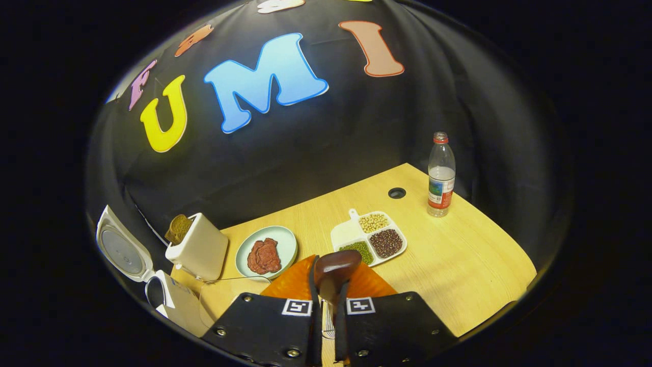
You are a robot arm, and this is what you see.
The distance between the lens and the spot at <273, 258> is 34.9 centimetres.
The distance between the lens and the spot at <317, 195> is 52.2 centimetres.
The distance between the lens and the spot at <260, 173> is 45.8 centimetres.
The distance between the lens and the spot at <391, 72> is 33.8 centimetres.
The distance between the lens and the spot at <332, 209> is 45.0 centimetres.
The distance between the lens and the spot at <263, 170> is 45.3 centimetres.
